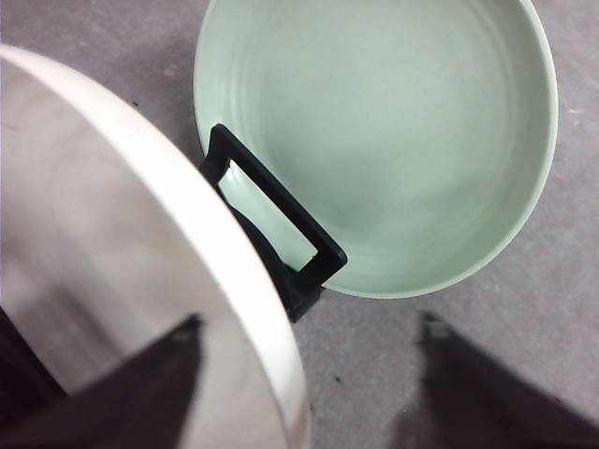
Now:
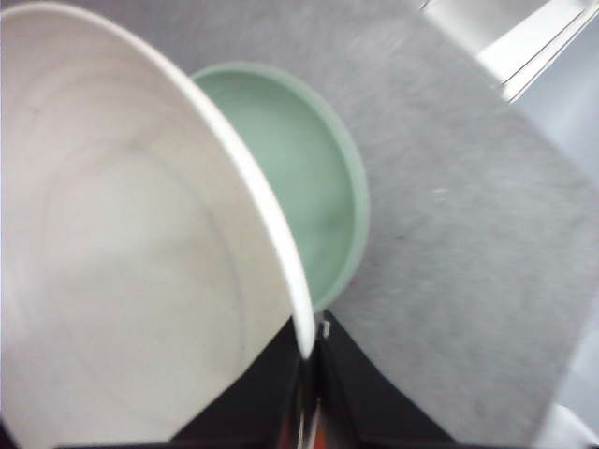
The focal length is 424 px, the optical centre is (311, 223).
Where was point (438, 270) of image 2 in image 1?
[580, 217]
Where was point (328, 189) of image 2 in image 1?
[486, 97]
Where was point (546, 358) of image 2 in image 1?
out of view
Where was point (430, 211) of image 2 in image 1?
[567, 139]
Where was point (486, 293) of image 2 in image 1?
out of view
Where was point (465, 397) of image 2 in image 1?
out of view
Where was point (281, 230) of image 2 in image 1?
moved
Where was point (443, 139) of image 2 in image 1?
[576, 44]
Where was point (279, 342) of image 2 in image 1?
on the gripper
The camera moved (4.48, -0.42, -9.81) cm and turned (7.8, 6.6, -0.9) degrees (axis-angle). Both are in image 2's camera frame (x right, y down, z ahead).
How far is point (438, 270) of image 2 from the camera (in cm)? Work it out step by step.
Match in image 1: (580, 217)
Lens distortion: small
With the camera's turn undone = (580, 217) rotated by (-7.8, -6.6, 0.9) degrees = (517, 277)
Parallax in x = 517 - 438 = 79 px
Pixels from centre = 517 - 311 = 206 px
Depth = (focal length * move right - pixels from centre * move ahead) / parallax = (424 * 4.48 - 206 * (-9.81)) / 79 = (1899.52 - (-2020.86)) / 79 = 3920.38 / 79 = 49.6 cm
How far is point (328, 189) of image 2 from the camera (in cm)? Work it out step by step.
Match in image 1: (486, 97)
Lens distortion: small
With the camera's turn undone = (486, 97) rotated by (-7.8, -6.6, 0.9) degrees = (428, 164)
Parallax in x = 428 - 328 = 100 px
Pixels from centre = 428 - 311 = 117 px
Depth = (focal length * move right - pixels from centre * move ahead) / parallax = (424 * 4.48 - 117 * (-9.81)) / 100 = (1899.52 - (-1147.77)) / 100 = 3047.29 / 100 = 30.5 cm
